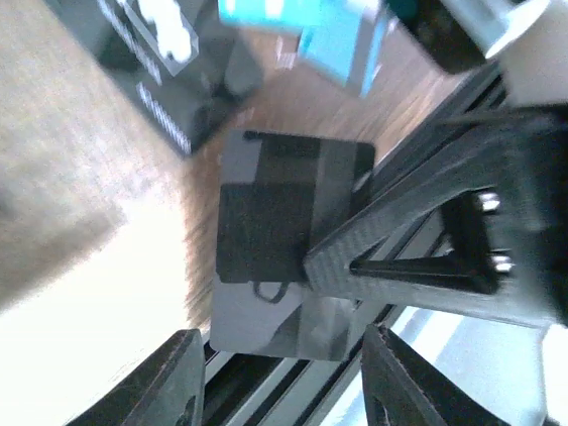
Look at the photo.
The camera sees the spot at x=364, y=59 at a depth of 20.8 centimetres.
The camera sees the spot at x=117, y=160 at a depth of 13.3 centimetres.
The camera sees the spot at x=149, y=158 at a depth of 14.0 centimetres.
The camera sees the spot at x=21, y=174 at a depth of 11.5 centimetres.
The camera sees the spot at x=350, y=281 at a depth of 13.8 centimetres.
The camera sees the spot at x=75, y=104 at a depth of 12.1 centimetres.
